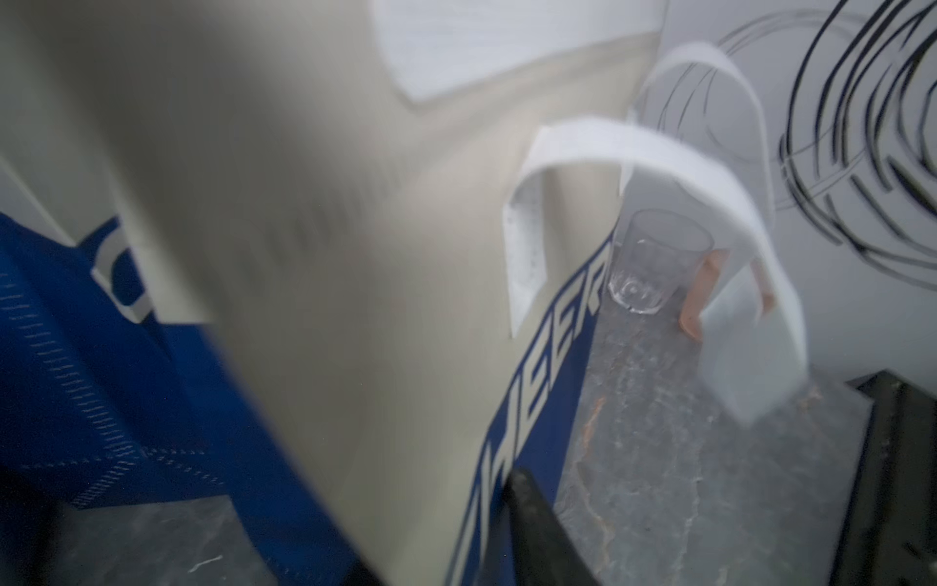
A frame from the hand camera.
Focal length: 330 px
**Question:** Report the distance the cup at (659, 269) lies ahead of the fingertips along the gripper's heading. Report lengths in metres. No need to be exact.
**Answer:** 0.27

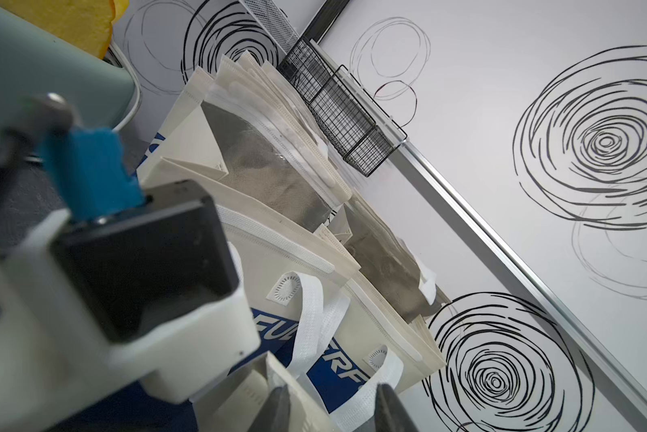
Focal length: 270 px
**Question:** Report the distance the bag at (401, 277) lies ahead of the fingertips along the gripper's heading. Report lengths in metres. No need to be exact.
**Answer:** 0.22

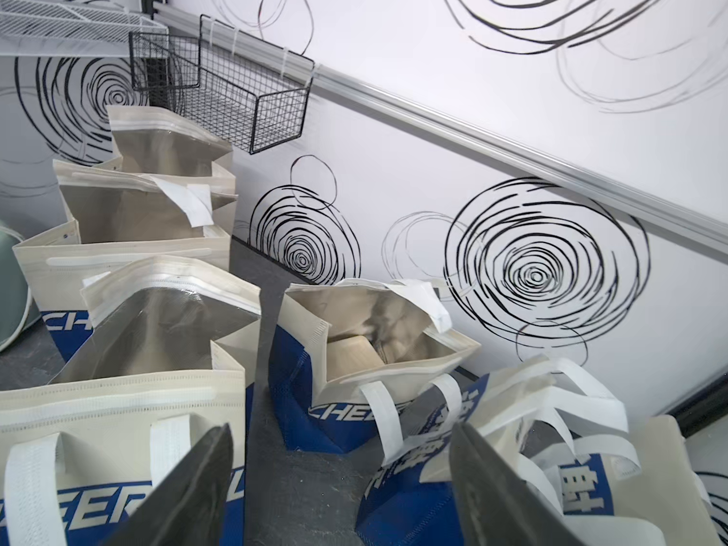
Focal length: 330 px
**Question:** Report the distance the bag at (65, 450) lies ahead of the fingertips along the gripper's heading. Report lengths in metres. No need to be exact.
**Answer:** 0.08

